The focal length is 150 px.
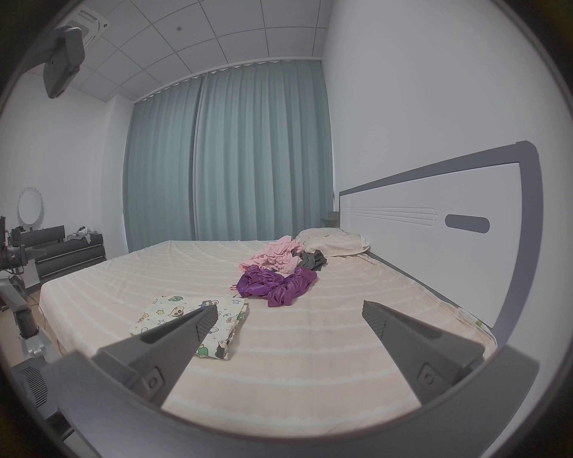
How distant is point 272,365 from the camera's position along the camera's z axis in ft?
0.828

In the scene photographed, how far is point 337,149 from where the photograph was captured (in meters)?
1.490

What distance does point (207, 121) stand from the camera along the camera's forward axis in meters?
1.628

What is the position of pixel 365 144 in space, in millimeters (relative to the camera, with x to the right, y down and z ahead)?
(534, -572, 894)

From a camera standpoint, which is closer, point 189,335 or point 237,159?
point 189,335

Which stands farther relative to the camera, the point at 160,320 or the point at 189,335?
the point at 160,320

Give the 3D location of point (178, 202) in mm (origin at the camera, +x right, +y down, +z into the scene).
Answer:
(-1420, -355, 1764)

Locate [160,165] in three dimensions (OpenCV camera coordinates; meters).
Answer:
(-1.768, -0.901, 1.710)

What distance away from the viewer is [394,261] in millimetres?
637

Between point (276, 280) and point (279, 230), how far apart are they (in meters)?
1.236

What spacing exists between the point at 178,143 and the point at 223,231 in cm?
140.1

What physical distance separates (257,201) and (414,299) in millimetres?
1658

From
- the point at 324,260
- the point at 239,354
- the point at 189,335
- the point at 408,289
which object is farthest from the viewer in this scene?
the point at 324,260

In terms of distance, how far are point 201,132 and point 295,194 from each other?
1.489 meters

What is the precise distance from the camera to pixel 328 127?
1.644 meters

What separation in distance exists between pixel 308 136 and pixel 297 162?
0.362 m

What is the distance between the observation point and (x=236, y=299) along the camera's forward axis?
462 mm

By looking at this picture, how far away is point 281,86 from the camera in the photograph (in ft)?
5.144

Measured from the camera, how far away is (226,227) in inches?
71.01

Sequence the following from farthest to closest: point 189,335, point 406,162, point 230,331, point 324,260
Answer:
1. point 324,260
2. point 406,162
3. point 230,331
4. point 189,335

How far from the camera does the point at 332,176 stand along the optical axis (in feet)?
5.698

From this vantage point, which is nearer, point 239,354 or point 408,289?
point 239,354

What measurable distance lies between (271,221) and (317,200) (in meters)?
0.606
